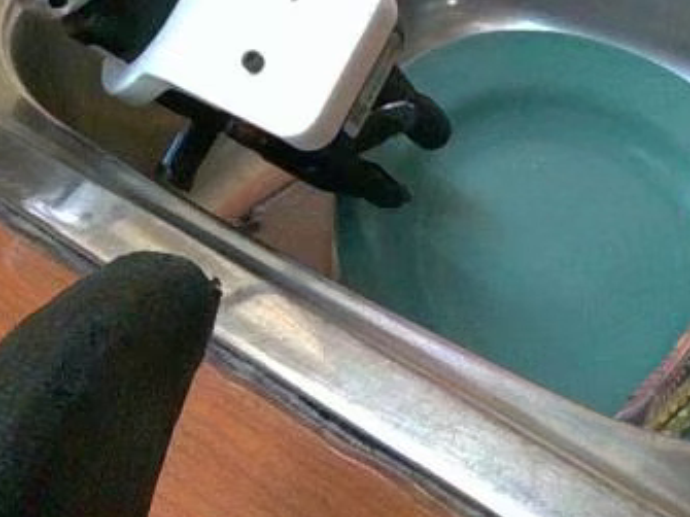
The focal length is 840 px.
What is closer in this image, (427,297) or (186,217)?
(186,217)

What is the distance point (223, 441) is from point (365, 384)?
31 millimetres

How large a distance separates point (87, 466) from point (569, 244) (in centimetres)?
32.4

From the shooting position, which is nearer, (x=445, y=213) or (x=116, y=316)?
(x=116, y=316)

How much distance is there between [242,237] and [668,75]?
0.891 feet

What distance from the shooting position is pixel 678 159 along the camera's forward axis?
0.396 m

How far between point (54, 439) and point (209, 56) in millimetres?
178

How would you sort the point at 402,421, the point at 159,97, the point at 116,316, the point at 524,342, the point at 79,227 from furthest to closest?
the point at 524,342, the point at 159,97, the point at 79,227, the point at 402,421, the point at 116,316

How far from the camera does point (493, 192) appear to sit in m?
0.375

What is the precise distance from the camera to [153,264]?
96 millimetres

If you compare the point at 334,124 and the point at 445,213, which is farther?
the point at 445,213

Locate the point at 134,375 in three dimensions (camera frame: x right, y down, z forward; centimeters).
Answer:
(-2.0, 1.1, 8.3)

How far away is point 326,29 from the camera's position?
216 millimetres

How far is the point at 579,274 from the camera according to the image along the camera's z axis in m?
0.364

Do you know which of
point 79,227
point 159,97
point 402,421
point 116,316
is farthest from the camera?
point 159,97

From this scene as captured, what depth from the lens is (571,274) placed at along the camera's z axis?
1.191ft

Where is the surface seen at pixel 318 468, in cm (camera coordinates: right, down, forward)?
(-0.5, 4.1, 16.6)

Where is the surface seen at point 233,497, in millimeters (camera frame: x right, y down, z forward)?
(-21, 45, 161)

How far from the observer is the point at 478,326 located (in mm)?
338

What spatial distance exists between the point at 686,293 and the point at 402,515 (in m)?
0.249

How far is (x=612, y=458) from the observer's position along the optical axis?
16.2 cm

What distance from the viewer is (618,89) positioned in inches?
15.60

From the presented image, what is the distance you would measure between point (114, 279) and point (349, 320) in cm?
10.4
